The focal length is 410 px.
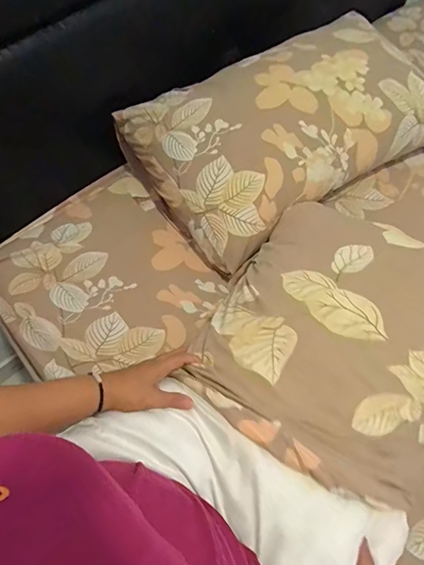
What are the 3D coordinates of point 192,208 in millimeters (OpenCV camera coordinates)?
(-38, -140, 774)

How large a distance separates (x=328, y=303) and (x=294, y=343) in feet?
0.254

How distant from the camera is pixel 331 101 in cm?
77.9

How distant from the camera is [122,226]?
852 millimetres

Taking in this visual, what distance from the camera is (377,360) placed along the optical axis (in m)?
0.532

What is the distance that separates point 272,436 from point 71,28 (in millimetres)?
753

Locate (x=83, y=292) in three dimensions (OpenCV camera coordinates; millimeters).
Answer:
(-244, 18, 779)

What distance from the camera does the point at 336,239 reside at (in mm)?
651

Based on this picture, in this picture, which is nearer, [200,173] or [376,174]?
[200,173]

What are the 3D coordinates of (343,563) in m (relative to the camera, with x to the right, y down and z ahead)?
(0.134, 0.286, 0.415)

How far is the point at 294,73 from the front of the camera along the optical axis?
0.808 m

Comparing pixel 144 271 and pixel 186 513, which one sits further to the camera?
pixel 144 271

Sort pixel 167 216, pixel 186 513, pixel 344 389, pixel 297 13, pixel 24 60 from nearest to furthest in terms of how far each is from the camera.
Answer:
pixel 186 513
pixel 344 389
pixel 24 60
pixel 167 216
pixel 297 13

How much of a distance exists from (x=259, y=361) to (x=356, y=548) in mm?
226

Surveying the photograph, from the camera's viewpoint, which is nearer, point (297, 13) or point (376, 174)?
point (376, 174)

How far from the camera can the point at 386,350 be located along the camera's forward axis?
0.539 metres

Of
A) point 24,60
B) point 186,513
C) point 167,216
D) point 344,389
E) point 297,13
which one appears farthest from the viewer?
point 297,13

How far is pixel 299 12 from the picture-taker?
1.091m

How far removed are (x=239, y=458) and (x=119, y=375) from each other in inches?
7.04

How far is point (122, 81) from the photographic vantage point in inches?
36.50

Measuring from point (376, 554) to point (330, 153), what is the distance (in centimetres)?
62.9

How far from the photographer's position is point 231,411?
484 mm

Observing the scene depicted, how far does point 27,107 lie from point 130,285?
1.290ft
